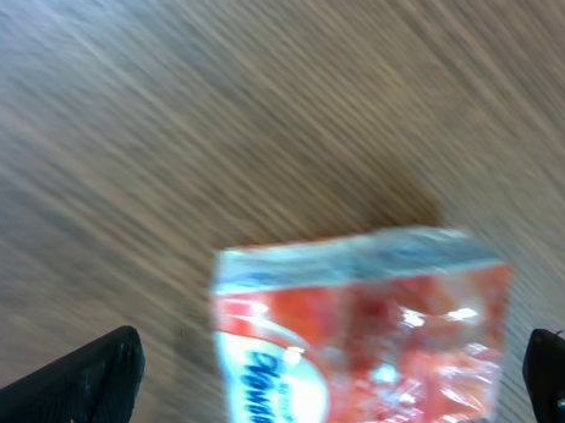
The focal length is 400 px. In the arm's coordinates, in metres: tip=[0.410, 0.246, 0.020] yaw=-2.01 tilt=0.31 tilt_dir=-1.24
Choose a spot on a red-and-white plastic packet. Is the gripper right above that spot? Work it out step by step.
Red-and-white plastic packet: at (360, 331)
Where the gripper would land: (327, 332)
Gap right in the image ≈ 0.009 m
Gap up in the image ≈ 0.000 m
Image right, in the arm's axes = (cos(yaw), sin(yaw)) = (cos(-2.01), sin(-2.01)) = (-0.425, -0.905)
Image up, in the arm's axes = (-sin(yaw), cos(yaw)) = (0.905, -0.425)
Move = gap right × image right + gap up × image up = 0.009 × (-0.425, -0.905) + 0.000 × (0.905, -0.425) = (-0.004, -0.008) m
Goal = tip + move = (0.410, 0.246) + (-0.004, -0.008) = (0.406, 0.238) m
Length of the move = √((-0.004)² + (-0.008)²) = 0.009 m
Lined up (within 0.02 m)? 0.009 < 0.02, so yes
